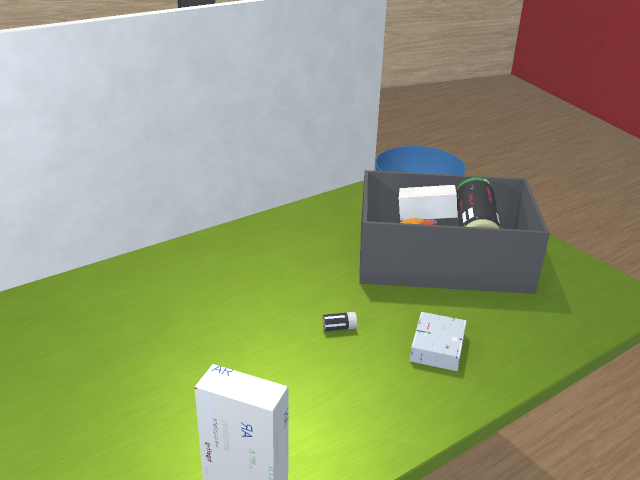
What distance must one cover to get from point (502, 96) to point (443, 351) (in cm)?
348.9

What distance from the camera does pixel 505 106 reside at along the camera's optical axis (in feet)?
13.24

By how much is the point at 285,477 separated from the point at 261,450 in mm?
78

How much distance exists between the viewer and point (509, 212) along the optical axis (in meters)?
1.31

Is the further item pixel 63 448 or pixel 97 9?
pixel 97 9

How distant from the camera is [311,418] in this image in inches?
35.76

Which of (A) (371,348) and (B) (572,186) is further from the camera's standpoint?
(B) (572,186)

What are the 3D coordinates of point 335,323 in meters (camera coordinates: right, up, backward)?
(0.024, -0.128, -1.051)

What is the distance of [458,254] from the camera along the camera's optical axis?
1135 millimetres

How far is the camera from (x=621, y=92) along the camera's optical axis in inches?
146.57

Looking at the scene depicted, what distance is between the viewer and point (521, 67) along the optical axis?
4.46 meters

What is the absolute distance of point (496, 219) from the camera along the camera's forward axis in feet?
3.79

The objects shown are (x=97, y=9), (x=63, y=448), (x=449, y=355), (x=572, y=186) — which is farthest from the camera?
(x=97, y=9)

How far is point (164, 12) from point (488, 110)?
9.874 ft

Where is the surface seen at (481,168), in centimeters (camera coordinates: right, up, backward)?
(77.5, 34.3, -329.2)

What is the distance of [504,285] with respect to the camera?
116.1 centimetres

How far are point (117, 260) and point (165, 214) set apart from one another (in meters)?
0.25

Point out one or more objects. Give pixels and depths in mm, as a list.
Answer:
- battery (339, 321): 1053 mm
